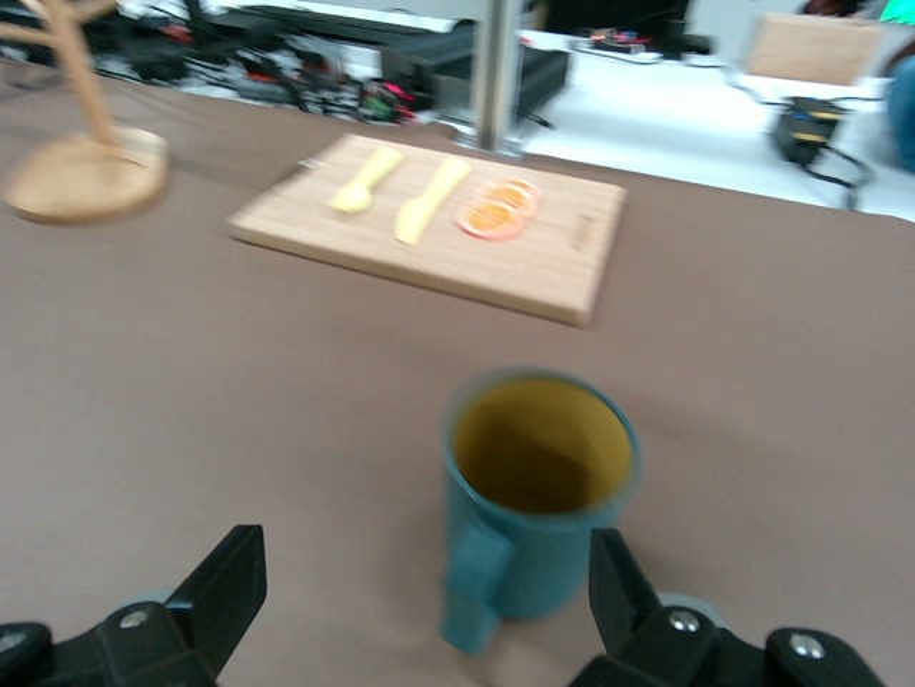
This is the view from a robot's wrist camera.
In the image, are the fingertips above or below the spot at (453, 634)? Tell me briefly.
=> In the image, the fingertips are above the spot at (453, 634).
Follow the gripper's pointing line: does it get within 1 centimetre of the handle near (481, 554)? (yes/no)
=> no
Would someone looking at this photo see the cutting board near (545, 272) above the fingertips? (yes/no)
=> Yes.
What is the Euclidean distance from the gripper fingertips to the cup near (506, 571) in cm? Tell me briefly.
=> 7.8 centimetres from the fingertips.
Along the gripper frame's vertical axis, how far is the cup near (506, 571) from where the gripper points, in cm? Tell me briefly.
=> You'd move 3.6 centimetres down.
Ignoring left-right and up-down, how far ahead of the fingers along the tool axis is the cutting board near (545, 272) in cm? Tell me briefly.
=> I'd say 31.7 centimetres.
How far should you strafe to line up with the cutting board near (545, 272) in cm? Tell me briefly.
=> It comes to 8.0 centimetres right.
